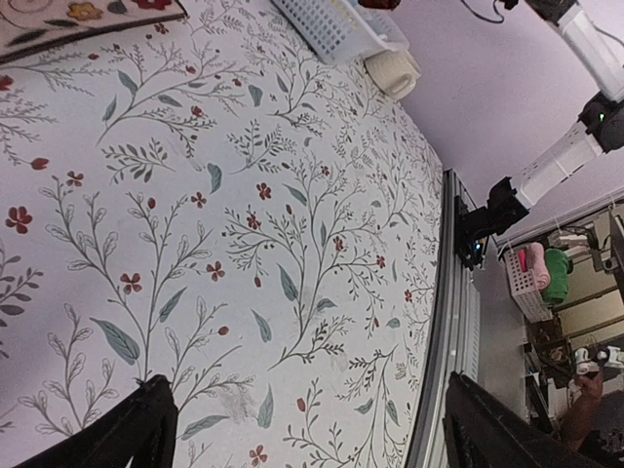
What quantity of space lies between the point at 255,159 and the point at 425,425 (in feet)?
1.129

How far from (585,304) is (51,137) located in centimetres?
508.7

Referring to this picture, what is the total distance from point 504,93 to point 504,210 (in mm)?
299

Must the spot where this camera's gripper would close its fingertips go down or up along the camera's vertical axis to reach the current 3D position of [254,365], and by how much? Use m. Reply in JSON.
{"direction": "down", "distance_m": 0.043}

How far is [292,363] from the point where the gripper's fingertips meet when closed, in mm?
154

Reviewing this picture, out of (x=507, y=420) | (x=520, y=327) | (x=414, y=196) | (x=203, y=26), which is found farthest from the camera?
(x=520, y=327)

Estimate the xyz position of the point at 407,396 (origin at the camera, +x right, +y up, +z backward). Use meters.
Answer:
(0.106, -0.181, -0.319)

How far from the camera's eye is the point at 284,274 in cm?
26.9

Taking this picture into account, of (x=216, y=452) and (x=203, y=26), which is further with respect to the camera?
(x=203, y=26)

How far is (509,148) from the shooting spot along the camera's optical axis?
2.336ft

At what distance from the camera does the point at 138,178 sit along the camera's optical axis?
8.11 inches

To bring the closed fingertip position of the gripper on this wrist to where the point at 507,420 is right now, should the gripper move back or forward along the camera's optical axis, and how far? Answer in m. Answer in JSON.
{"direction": "back", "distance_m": 0.032}

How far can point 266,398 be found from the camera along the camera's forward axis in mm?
211

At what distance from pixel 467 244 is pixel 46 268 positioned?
25.41 inches

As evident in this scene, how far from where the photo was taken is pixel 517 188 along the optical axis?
53.5 centimetres

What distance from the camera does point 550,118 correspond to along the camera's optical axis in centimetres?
62.3

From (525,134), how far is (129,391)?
878 millimetres

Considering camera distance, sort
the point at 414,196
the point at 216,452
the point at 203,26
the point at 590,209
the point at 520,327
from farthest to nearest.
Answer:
the point at 520,327
the point at 590,209
the point at 414,196
the point at 203,26
the point at 216,452

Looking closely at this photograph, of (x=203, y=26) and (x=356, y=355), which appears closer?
(x=356, y=355)

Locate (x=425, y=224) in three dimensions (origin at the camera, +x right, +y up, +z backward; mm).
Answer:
(190, 7, -523)

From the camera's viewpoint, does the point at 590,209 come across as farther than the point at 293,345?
Yes

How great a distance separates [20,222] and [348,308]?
0.897 feet

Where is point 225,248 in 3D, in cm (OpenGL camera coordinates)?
(-6.1, -1.4, -23.8)

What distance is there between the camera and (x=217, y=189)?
25.3 cm

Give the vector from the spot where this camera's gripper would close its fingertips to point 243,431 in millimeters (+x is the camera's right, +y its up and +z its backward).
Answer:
(-44, -81, -94)

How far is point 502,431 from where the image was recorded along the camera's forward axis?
60 mm

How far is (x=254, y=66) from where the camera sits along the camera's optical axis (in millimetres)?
353
